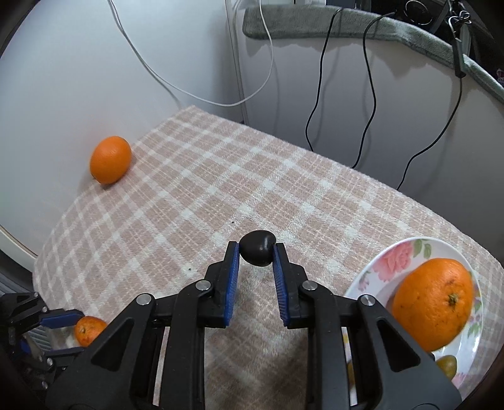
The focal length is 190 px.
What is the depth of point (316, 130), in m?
0.406
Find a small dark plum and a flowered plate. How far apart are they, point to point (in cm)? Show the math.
Small dark plum: pixel (257, 248), depth ≈ 11.6 cm
Flowered plate: pixel (397, 259), depth ≈ 11.3 cm
Gap in the image plane ≈ 10.9 cm
Depth gap = 11.6 - 11.3 = 0.3 cm
Distance = sqrt(gap in the image plane^2 + depth gap^2) = sqrt(10.9^2 + 0.3^2) = 10.9 cm
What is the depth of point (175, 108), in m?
0.341
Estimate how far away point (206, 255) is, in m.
0.163
